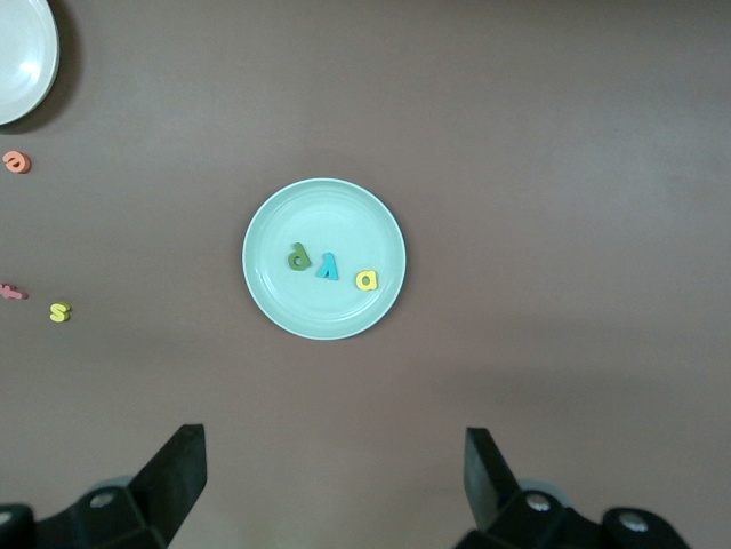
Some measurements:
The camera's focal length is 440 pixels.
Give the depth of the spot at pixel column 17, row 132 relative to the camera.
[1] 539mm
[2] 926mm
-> 1
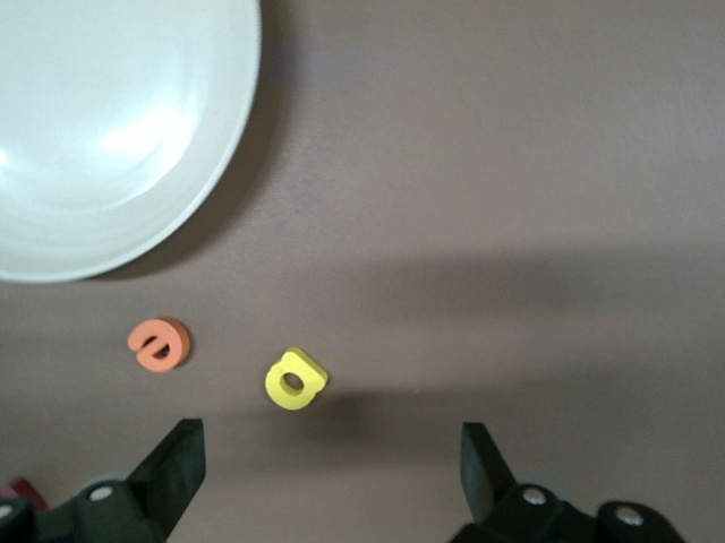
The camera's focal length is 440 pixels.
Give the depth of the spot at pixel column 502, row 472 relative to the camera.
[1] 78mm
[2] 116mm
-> 2
